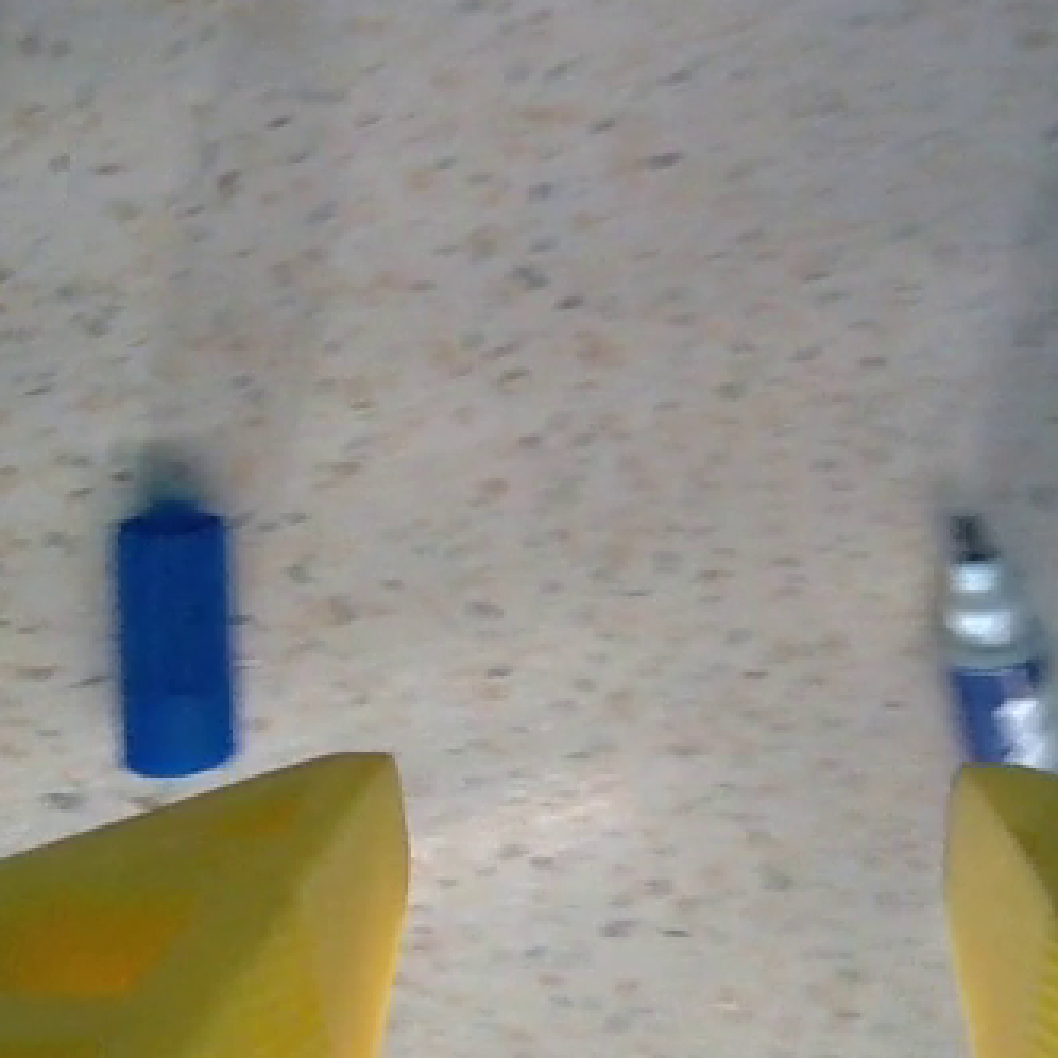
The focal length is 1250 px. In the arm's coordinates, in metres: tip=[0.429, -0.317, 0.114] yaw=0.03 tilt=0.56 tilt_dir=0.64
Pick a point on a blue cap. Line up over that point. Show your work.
Blue cap: pixel (170, 556)
Where the gripper would land: (367, 506)
Offset right in the image ≈ -0.028 m
Offset up in the image ≈ 0.000 m
Image right, in the arm's axes = (cos(yaw), sin(yaw)) = (cos(0.03), sin(0.03)) = (1.000, 0.030)
Image up, in the arm's axes = (-sin(yaw), cos(yaw)) = (-0.030, 1.000)
Move = offset right × image right + offset up × image up = -0.028 × (1.000, 0.030) + 0.000 × (-0.030, 1.000) = (-0.028, -0.001) m
Target = tip + move = (0.429, -0.317) + (-0.028, -0.001) = (0.401, -0.318) m
Distance to move = √((-0.028)² + (-0.001)²) = 0.028 m
Already lined up (within 0.02 m)? 0.028 ≥ 0.02, so no
